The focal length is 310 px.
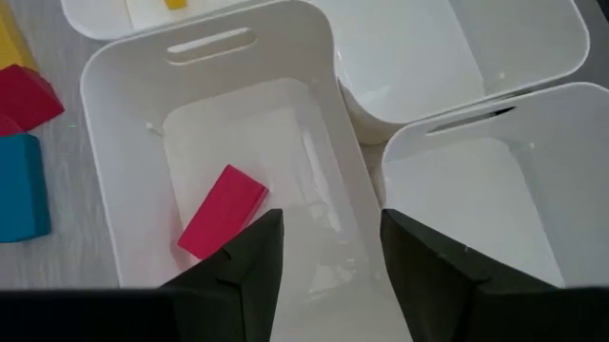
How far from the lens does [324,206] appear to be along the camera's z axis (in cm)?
23.2

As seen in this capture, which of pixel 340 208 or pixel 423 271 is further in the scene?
pixel 340 208

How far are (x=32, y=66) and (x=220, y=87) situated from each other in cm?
15.3

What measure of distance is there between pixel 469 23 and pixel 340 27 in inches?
4.11

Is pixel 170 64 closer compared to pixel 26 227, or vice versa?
pixel 170 64

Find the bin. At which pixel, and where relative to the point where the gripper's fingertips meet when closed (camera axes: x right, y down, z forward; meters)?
(124, 171), offset (-0.113, -0.018, 0.065)

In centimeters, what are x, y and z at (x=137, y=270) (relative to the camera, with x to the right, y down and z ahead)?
(-8.6, 5.1, 15.7)

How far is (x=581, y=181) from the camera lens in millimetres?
195

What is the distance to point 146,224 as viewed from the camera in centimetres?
18.0

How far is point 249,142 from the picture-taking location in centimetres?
23.9

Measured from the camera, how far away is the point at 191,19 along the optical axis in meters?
0.169

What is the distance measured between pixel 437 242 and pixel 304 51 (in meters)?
0.168

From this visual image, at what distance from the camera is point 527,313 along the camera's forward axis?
46mm

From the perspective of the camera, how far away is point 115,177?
16.4cm

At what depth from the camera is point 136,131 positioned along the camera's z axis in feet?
0.661

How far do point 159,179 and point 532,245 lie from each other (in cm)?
27.6

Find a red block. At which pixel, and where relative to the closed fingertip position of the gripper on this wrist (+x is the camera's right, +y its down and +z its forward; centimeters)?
(221, 211), offset (-6.4, 0.8, 9.1)

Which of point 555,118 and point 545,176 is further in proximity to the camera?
point 545,176

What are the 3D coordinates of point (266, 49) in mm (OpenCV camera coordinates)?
(-25, -81, 207)
